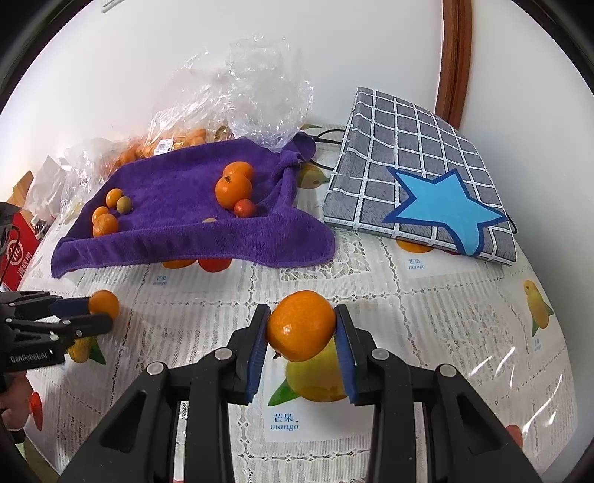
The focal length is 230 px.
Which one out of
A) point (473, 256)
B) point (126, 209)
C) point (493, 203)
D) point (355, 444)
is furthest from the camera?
point (126, 209)

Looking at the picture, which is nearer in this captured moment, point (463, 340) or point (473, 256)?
point (463, 340)

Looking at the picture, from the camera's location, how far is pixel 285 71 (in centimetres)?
24.2

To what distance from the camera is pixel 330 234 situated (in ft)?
0.673

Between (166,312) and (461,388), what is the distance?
0.209m

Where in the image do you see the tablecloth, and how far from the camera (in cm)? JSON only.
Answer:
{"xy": [427, 334], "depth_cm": 15.2}

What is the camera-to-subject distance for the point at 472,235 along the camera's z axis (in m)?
0.188

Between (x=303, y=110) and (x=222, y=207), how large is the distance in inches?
6.90

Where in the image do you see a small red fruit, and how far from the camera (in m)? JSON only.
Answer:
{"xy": [245, 208], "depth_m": 0.224}

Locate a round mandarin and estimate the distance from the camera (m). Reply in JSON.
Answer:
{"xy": [301, 326], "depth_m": 0.101}

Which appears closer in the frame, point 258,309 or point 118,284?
point 258,309

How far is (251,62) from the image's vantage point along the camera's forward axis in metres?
0.225

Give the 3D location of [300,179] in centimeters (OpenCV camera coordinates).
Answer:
(-0.1, -9.9, 30.0)

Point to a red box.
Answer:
(19, 249)

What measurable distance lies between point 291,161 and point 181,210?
149 millimetres

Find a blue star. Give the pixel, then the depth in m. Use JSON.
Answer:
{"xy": [427, 178], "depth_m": 0.256}

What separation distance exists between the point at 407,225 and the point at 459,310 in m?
0.094

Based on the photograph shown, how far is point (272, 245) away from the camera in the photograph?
7.47 inches

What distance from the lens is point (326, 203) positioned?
225mm

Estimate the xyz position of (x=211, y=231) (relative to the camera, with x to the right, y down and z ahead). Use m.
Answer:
(-0.079, -0.019, 0.191)

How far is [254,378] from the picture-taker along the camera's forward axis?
7.5 cm

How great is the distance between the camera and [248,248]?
0.647ft
